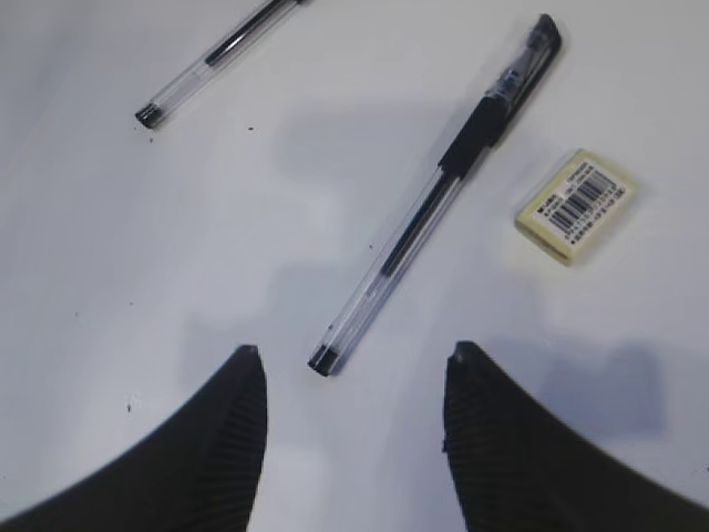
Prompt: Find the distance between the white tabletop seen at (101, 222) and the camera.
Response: 8.9 inches

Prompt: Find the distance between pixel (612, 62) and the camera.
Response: 7.6 inches

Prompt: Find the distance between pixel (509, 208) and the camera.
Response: 7.4 inches

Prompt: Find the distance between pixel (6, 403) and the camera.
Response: 8.4 inches

